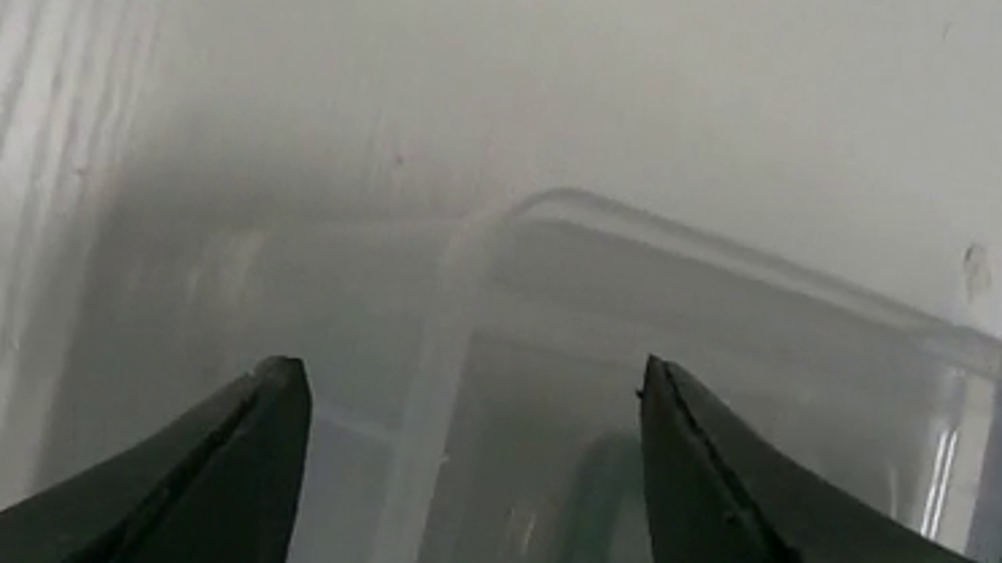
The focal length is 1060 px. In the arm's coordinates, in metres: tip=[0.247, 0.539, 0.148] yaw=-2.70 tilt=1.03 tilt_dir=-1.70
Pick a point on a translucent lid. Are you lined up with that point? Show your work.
Translucent lid: at (785, 356)
Going straight down, the gripper lands at: (122, 299)
Error right in the picture ≈ 0.262 m
Error up in the picture ≈ -0.041 m
Picture right, in the arm's axes = (cos(yaw), sin(yaw)) = (cos(-2.70), sin(-2.70)) = (-0.904, -0.427)
Picture up, in the arm's axes = (-sin(yaw), cos(yaw)) = (0.427, -0.904)
Move = error right · picture right + error up · picture up = 0.262 · (-0.904, -0.427) + (-0.041) · (0.427, -0.904) = (-0.254, -0.075) m
Target = tip + move = (0.247, 0.539) + (-0.254, -0.075) = (-0.007, 0.464) m
Distance to move = √((-0.254)² + (-0.075)²) = 0.265 m
Lined up (within 0.02 m)? 0.265 ≥ 0.02, so no
